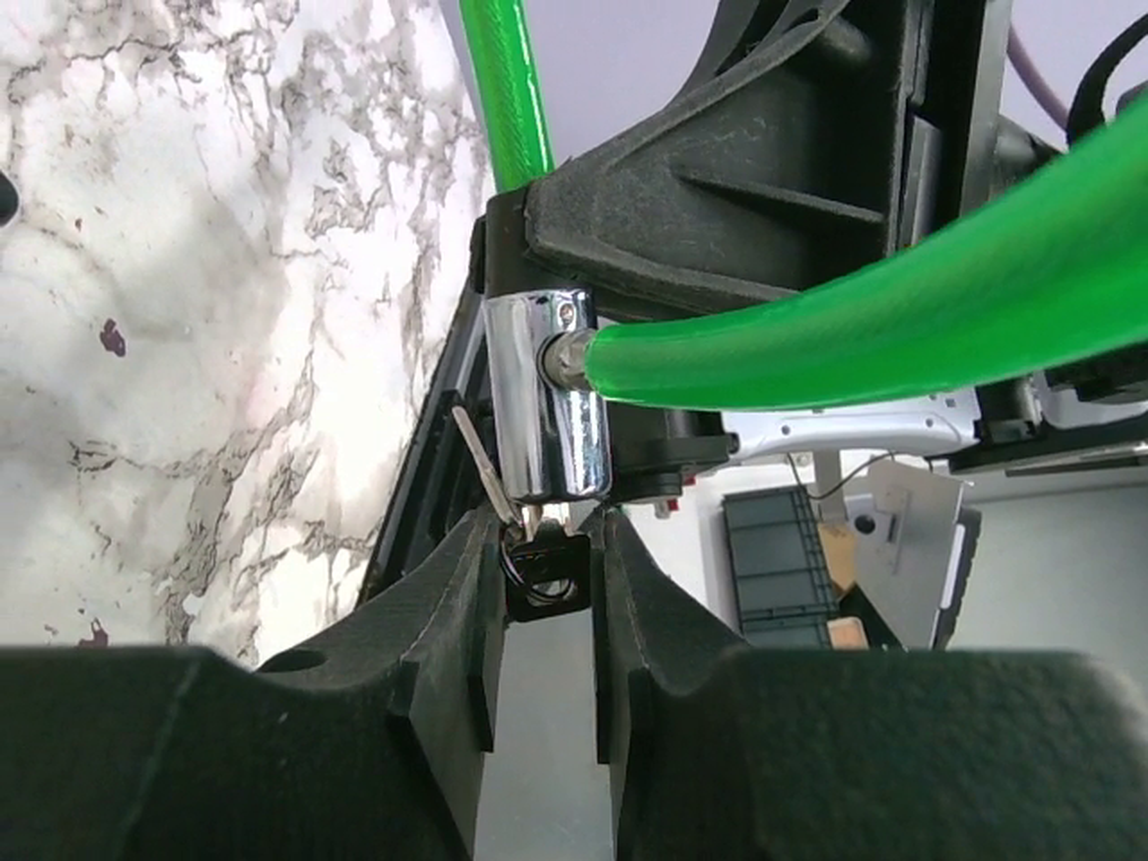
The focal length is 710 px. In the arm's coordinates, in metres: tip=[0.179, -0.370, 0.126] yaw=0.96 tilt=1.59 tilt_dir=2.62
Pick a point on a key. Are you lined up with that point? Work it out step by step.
Key: pixel (544, 565)
Where the gripper would land if it went straight down: (102, 604)
Error right in the picture ≈ -0.004 m
Error up in the picture ≈ -0.011 m, ignoring height (the point only appears above the landing spot because of the viewpoint)
Picture right, in the arm's axes = (cos(yaw), sin(yaw)) = (cos(0.96), sin(0.96)) = (0.574, 0.819)
Picture up, in the arm's axes = (-sin(yaw), cos(yaw)) = (-0.819, 0.574)
Move = error right * picture right + error up * picture up = -0.004 * (0.574, 0.819) + (-0.011) * (-0.819, 0.574) = (0.007, -0.010) m
Goal = tip + move = (0.179, -0.370) + (0.007, -0.010) = (0.186, -0.380) m
Distance to move = sqrt(0.007^2 + (-0.010)^2) = 0.012 m
Lined up (within 0.02 m)? 0.012 < 0.02, so yes
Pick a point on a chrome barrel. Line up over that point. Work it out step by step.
Chrome barrel: pixel (547, 413)
Where the gripper would land if it went straight down: (102, 604)
Error right in the picture ≈ -0.030 m, ignoring height (the point only appears right of the landing spot because of the viewpoint)
Error up in the picture ≈ 0.002 m
Picture right, in the arm's axes = (cos(yaw), sin(yaw)) = (cos(0.96), sin(0.96)) = (0.574, 0.819)
Picture up, in the arm's axes = (-sin(yaw), cos(yaw)) = (-0.819, 0.574)
Move = error right * picture right + error up * picture up = -0.030 * (0.574, 0.819) + 0.002 * (-0.819, 0.574) = (-0.019, -0.023) m
Goal = tip + move = (0.179, -0.370) + (-0.019, -0.023) = (0.160, -0.393) m
Distance to move = sqrt((-0.019)^2 + (-0.023)^2) = 0.030 m
Lined up already (within 0.02 m)? 0.030 >= 0.02, so no
